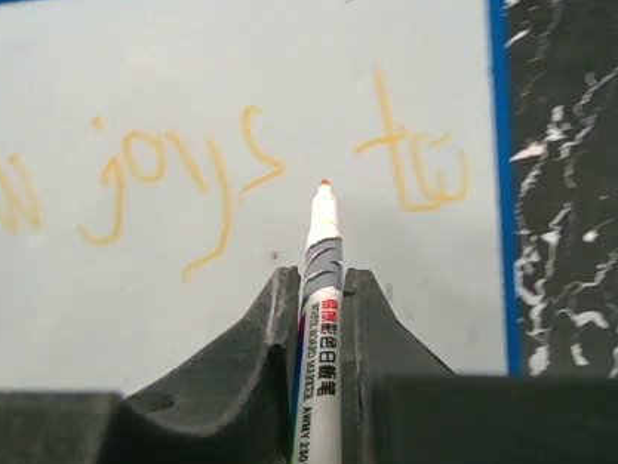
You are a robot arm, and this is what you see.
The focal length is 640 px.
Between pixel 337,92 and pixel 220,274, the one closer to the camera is pixel 337,92.
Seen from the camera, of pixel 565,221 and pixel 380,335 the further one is pixel 565,221.
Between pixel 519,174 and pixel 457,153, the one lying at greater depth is pixel 519,174.
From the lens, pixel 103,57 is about 25 cm away.
